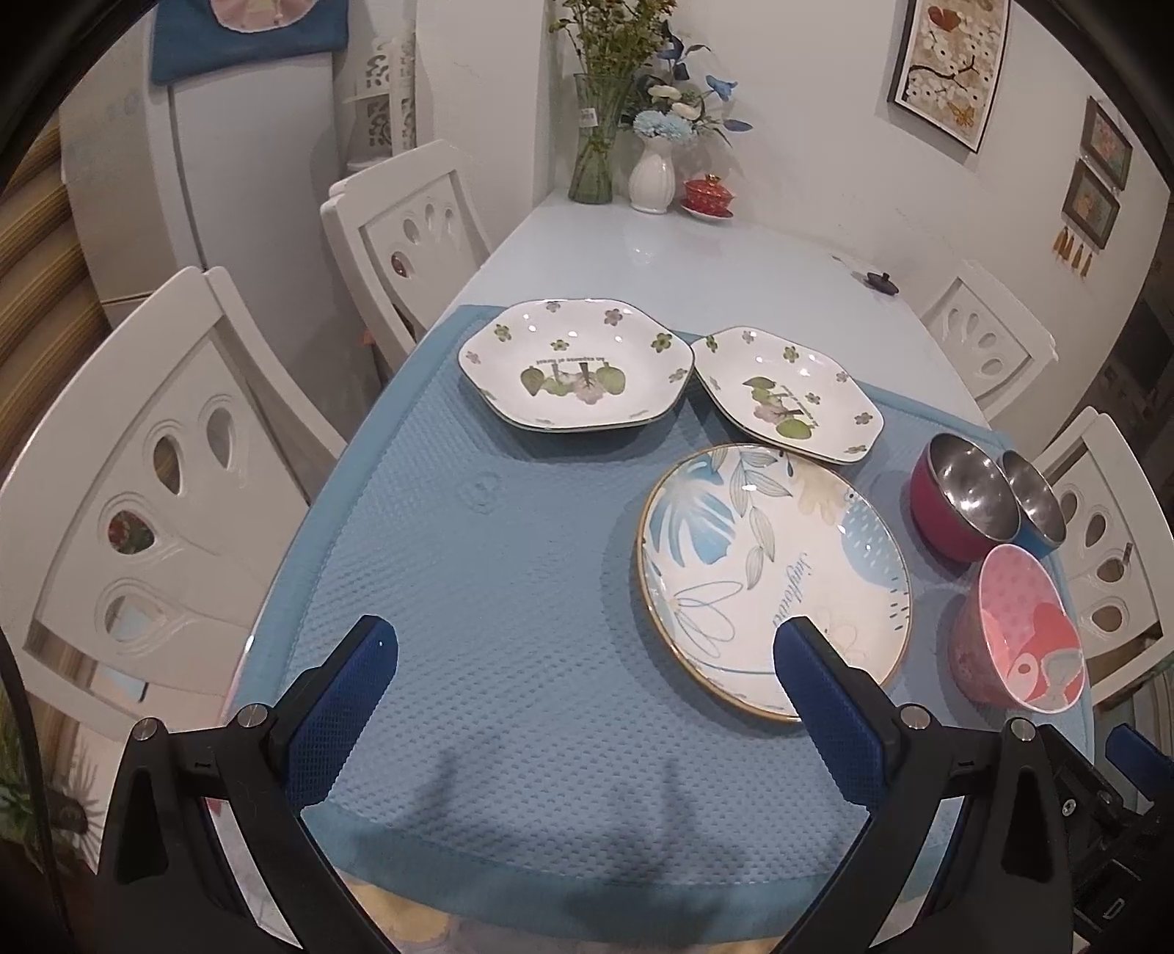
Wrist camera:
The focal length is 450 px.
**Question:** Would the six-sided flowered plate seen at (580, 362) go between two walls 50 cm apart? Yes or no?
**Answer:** yes

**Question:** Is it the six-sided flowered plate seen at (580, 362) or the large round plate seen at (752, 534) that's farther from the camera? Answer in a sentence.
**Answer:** Between the six-sided flowered plate seen at (580, 362) and the large round plate seen at (752, 534), the object deeper in the scene is the six-sided flowered plate.

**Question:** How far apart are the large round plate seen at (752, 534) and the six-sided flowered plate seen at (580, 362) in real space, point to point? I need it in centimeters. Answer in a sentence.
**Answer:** The large round plate seen at (752, 534) and the six-sided flowered plate seen at (580, 362) sit about 21.2 cm from each other.

